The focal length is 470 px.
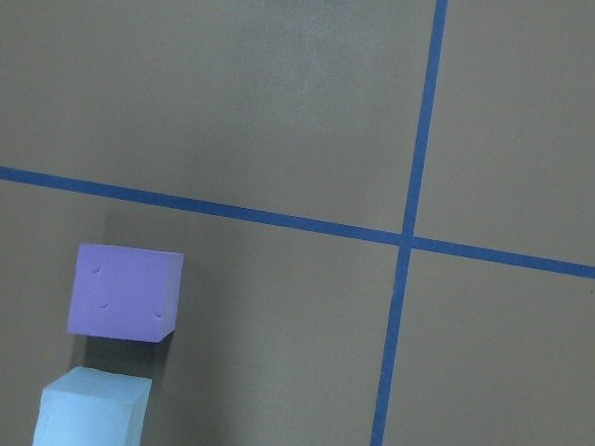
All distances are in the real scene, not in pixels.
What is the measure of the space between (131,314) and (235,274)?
93 millimetres

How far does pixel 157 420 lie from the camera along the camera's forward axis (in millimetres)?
364

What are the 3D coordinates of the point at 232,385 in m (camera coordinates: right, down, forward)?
(-0.052, 0.129, 0.371)

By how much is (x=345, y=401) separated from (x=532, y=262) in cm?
19.6

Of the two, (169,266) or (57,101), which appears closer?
(169,266)

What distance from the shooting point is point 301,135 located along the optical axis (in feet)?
1.275

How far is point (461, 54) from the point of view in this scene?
405 mm

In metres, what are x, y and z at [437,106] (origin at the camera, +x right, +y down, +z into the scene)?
(0.119, -0.099, 0.400)

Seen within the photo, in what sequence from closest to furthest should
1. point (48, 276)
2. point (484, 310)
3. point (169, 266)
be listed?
point (169, 266), point (48, 276), point (484, 310)

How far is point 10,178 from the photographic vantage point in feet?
1.202

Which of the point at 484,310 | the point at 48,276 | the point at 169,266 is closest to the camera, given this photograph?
the point at 169,266

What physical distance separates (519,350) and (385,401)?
0.120m

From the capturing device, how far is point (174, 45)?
385 mm

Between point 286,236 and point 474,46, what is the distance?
0.762 ft

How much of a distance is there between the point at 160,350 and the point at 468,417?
25.5 cm

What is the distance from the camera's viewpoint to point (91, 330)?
1.005 ft

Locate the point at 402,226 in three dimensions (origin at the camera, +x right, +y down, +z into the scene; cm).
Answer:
(8.8, 0.3, 39.1)

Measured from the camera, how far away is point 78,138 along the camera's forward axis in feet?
1.225

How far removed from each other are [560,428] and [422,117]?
28.3cm

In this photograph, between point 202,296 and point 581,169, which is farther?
point 581,169

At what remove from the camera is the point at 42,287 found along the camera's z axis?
363 millimetres

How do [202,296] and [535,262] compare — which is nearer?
[202,296]

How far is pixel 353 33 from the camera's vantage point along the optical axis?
39.8cm
